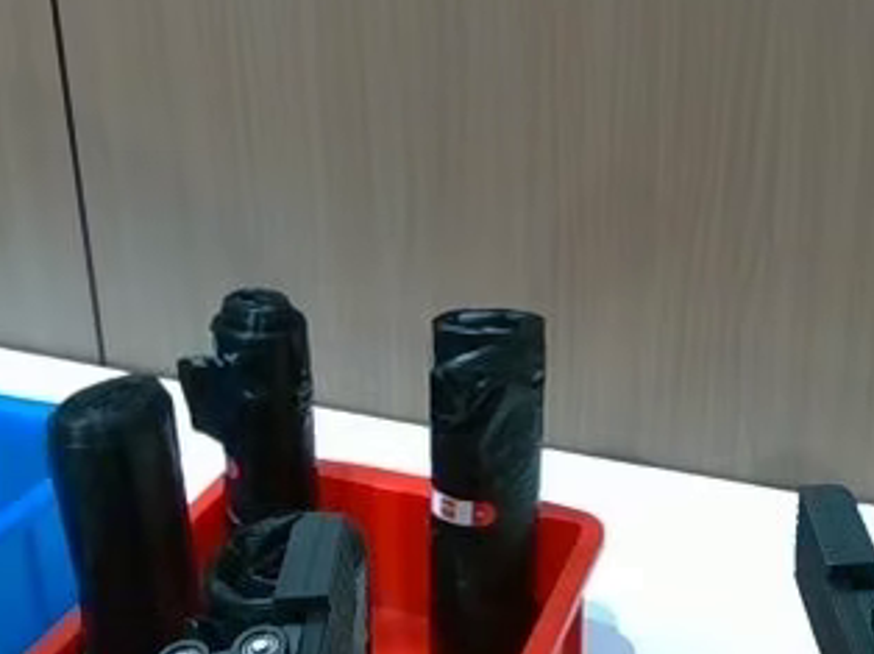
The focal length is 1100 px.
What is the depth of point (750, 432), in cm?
61.1
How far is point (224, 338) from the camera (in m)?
0.447
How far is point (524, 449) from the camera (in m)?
0.430
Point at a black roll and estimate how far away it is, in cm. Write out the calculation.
Position in the image: (488, 371)
Endpoints: (432, 507), (535, 507)
Apparent span = 535 − 432 = 103 px
Real span ≈ 4.1 cm
Distance = focal length × real span ÷ apparent span = 1100 × 4.1 ÷ 103 = 43.8 cm
